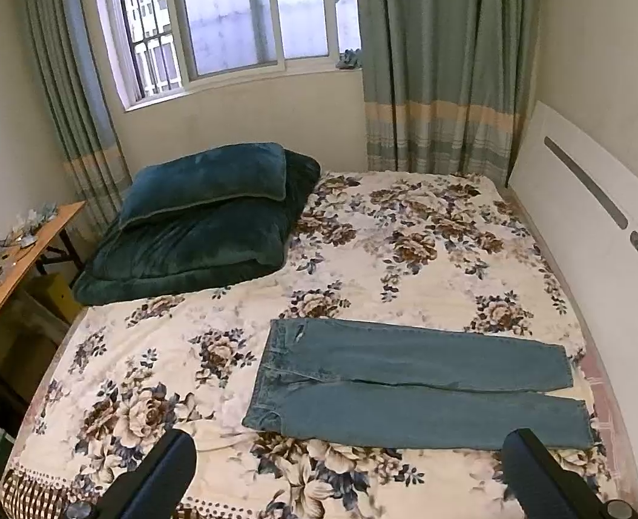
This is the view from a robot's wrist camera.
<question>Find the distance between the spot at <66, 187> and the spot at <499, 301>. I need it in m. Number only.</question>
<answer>2.61</answer>
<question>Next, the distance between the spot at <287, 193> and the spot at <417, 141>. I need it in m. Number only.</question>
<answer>0.82</answer>
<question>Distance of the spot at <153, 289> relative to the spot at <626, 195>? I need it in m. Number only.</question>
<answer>1.63</answer>
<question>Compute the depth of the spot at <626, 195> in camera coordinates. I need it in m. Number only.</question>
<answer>0.84</answer>
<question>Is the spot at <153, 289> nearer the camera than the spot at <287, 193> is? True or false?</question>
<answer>True</answer>
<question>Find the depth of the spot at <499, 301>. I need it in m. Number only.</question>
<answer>1.07</answer>
